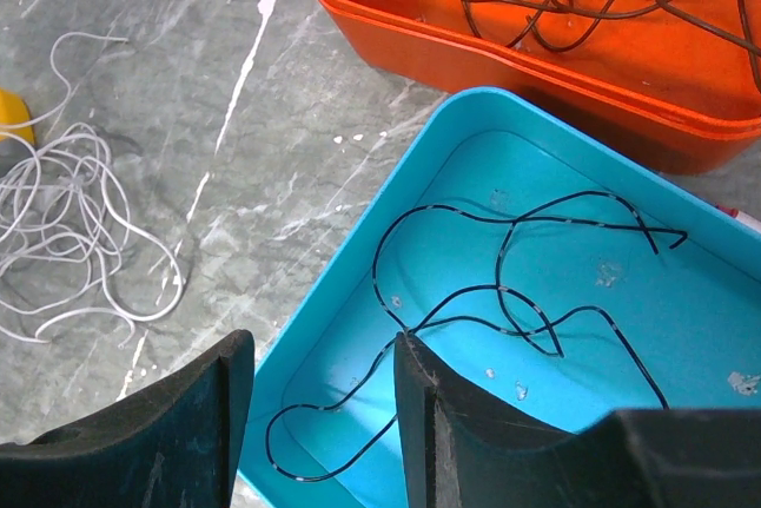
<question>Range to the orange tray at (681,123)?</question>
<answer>16.5 centimeters</answer>
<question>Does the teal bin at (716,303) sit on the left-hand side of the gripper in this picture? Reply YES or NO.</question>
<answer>NO</answer>
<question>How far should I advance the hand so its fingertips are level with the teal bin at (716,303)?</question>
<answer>4.1 centimeters</answer>
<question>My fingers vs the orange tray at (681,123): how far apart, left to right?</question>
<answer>11.6 centimeters to the right</answer>
